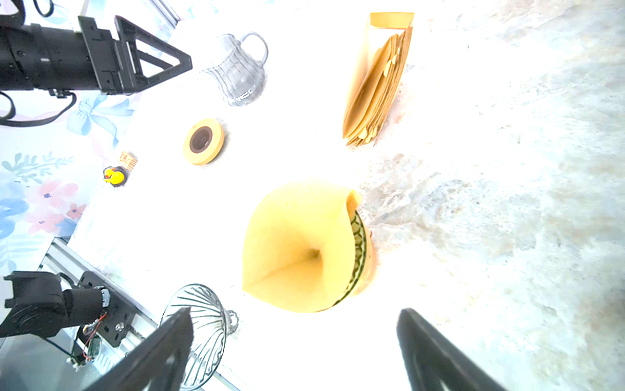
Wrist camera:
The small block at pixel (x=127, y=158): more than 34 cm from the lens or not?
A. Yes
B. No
A.
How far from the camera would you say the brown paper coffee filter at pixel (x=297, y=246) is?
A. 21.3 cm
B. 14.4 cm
A.
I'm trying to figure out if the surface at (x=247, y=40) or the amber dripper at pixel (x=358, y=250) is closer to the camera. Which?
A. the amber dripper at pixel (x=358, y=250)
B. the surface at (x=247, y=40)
A.
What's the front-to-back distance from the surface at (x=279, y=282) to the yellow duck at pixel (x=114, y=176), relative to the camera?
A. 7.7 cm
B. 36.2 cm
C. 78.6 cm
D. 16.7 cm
B.
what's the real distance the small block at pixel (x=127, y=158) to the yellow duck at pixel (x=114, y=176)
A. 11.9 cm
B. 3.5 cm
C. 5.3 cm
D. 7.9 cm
C.
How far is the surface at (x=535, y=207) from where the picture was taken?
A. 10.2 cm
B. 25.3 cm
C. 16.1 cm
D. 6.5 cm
B.
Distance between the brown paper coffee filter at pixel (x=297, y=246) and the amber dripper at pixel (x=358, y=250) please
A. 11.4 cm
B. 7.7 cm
B.
